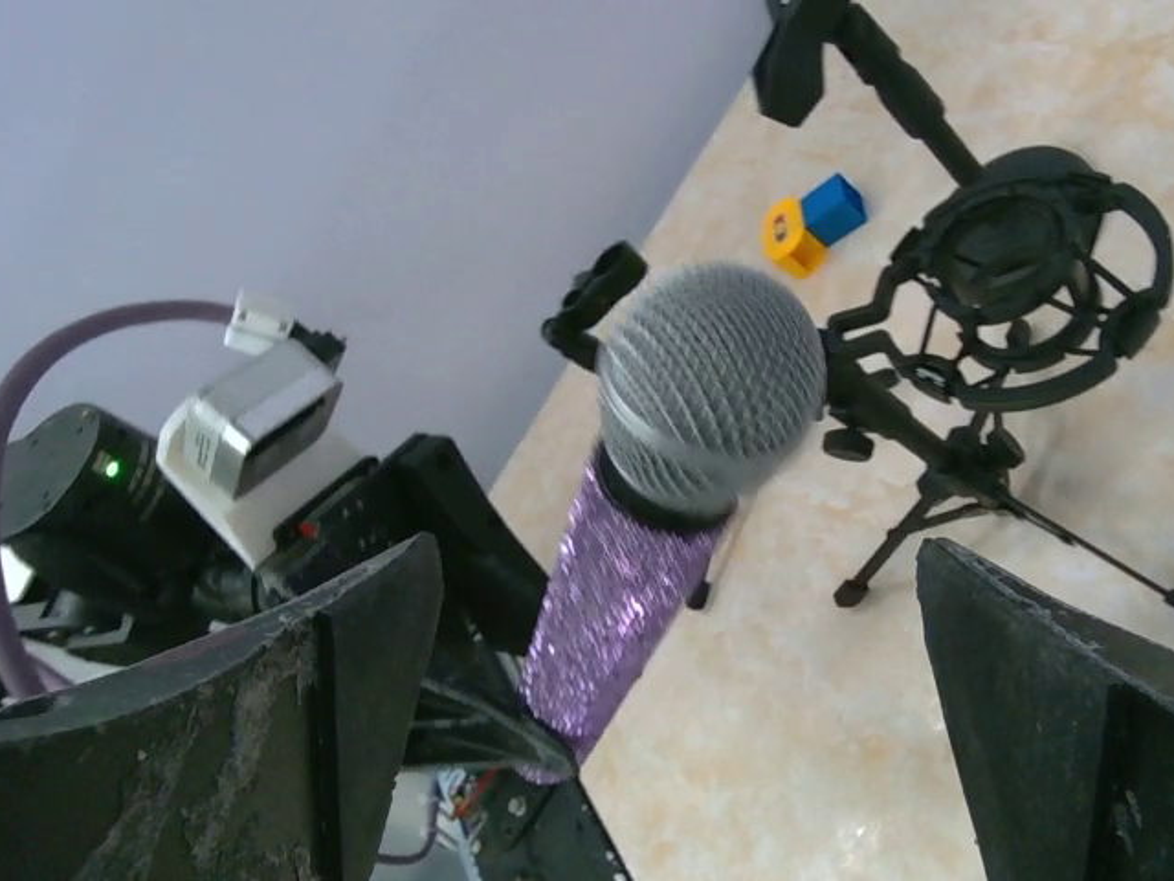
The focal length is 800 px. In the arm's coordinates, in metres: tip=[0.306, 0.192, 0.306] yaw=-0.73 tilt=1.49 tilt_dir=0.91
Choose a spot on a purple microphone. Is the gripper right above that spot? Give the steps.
Purple microphone: at (712, 368)
Where the gripper would land: (1163, 788)
Error right in the image ≈ 0.010 m (measured parallel to the ground, though from here the point appears left of the landing spot)
Error up in the image ≈ 0.040 m
Image right, in the arm's axes = (cos(yaw), sin(yaw)) = (cos(-0.73), sin(-0.73)) = (0.745, -0.667)
Image up, in the arm's axes = (-sin(yaw), cos(yaw)) = (0.667, 0.745)
Move = error right × image right + error up × image up = 0.010 × (0.745, -0.667) + 0.040 × (0.667, 0.745) = (0.034, 0.023) m
Target = tip + move = (0.306, 0.192) + (0.034, 0.023) = (0.340, 0.215) m
Length of the move = √(0.034² + 0.023²) = 0.041 m
Lined up (within 0.02 m)? 0.041 ≥ 0.02, so no
